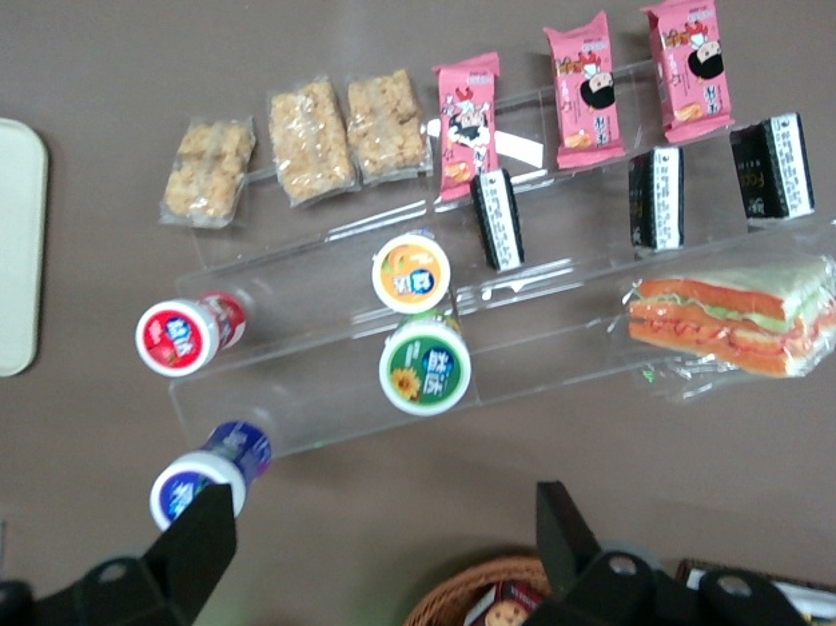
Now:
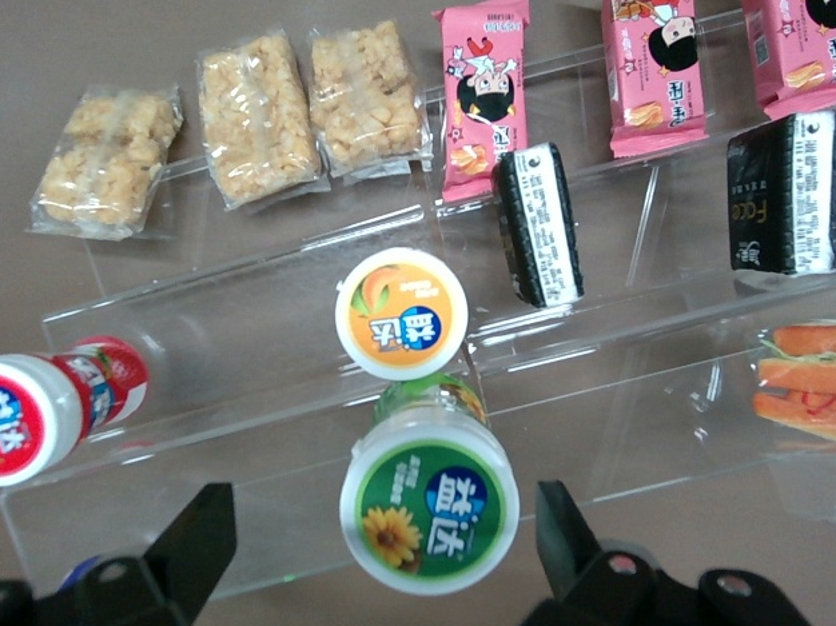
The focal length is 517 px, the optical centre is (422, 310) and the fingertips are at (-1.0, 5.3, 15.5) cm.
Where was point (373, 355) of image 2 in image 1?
[394, 298]
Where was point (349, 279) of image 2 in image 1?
[380, 253]
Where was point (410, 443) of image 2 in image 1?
[415, 336]
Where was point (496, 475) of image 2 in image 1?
[458, 352]
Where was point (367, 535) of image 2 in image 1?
[393, 383]
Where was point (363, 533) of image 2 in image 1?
[391, 382]
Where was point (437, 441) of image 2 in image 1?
[428, 335]
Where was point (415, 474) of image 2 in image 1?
[417, 351]
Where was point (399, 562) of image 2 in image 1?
[409, 397]
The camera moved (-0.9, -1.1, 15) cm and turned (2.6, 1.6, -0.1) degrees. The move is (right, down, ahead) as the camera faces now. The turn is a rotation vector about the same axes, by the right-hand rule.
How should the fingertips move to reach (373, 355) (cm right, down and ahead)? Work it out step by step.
In image 1: (394, 298)
Lens distortion: small
Without the rotation = (394, 298) rotated by (-2.6, -1.6, 0.1) degrees = (379, 321)
Shift in y = 321 − 355 = -34 px
Pixels from centre = 321 − 310 = 11 px
Depth = (focal length × move down − pixels from centre × move ahead) ÷ shift = (517 × (-1.1) − 11 × 15) ÷ (-34) = (-568.7 − 165) ÷ (-34) = -733.7 ÷ (-34) = 21.6 cm
Right of the camera = (x − centre x) × depth ÷ focal length = (373 − 422) × 21.6 ÷ 517 = -2.0 cm
Down from the camera = (y − centre y) × depth ÷ focal length = (355 − 310) × 21.6 ÷ 517 = 1.9 cm
Offset = (right, down, depth) − fingertips = (-2.0, 1.9, 21.6) − (-1.0, 5.3, 15.5) = (-1.0, -3.4, 6.1) cm
Between the fingers? no
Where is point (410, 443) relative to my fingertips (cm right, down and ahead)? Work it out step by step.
In image 1: (415, 336)
Lens distortion: small
Without the rotation = (415, 336) rotated by (-2.6, -1.6, 0.1) degrees = (400, 360)
Shift in y = 360 − 443 = -83 px
Pixels from centre = 360 − 310 = 50 px
Depth = (focal length × move down − pixels from centre × move ahead) ÷ shift = (517 × (-1.1) − 50 × 15) ÷ (-83) = (-568.7 − 750) ÷ (-83) = -1318.7 ÷ (-83) = 15.9 cm
Right of the camera = (x − centre x) × depth ÷ focal length = (410 − 422) × 15.9 ÷ 517 = -0.4 cm
Down from the camera = (y − centre y) × depth ÷ focal length = (443 − 310) × 15.9 ÷ 517 = 4.1 cm
Offset = (right, down, depth) − fingertips = (-0.4, 4.1, 15.9) − (-1.0, 5.3, 15.5) = (0.6, -1.2, 0.4) cm
Between the fingers? maybe
